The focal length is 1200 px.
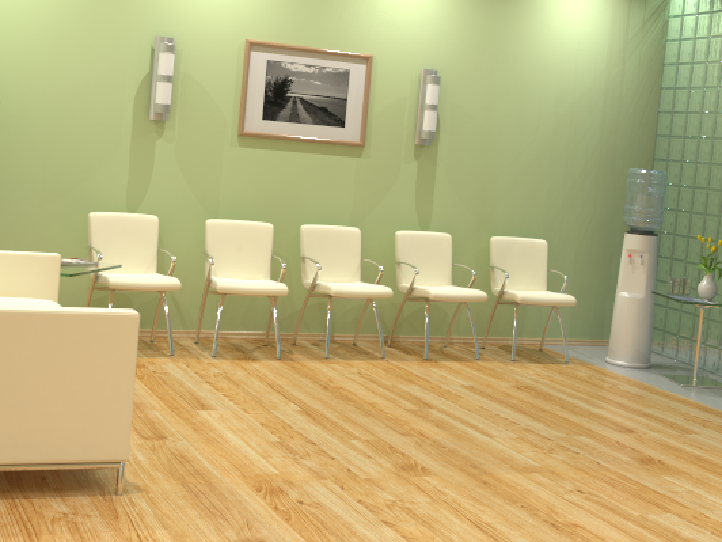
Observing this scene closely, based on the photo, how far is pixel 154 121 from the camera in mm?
8444

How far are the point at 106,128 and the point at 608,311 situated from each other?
14.6 feet

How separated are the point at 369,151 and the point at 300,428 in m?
3.32

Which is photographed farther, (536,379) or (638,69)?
(638,69)

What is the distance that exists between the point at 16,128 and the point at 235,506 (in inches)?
163

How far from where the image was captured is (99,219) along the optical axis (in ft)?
26.9

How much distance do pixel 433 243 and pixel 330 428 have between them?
3.13 m

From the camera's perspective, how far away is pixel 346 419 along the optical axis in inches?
260

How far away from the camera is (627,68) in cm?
991

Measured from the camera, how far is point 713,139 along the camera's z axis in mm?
9344

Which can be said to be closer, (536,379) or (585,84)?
(536,379)

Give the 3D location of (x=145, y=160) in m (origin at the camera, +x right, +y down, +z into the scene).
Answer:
(-1.51, -0.77, 8.46)

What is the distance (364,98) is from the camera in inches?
355

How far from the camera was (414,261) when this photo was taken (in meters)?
9.13

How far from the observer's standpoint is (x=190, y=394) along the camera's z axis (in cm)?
687

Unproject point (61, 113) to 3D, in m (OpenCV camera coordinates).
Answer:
(-2.04, -1.07, 8.19)

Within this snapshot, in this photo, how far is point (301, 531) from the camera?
4656mm

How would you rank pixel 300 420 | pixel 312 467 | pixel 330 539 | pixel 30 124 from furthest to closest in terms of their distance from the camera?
1. pixel 30 124
2. pixel 300 420
3. pixel 312 467
4. pixel 330 539

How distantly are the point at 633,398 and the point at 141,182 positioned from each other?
145 inches

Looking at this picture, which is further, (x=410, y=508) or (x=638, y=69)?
(x=638, y=69)

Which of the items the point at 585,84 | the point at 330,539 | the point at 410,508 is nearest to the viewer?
the point at 330,539

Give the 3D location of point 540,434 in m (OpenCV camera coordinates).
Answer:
(0.99, 0.89, 6.66)

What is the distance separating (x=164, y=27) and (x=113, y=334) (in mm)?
4100
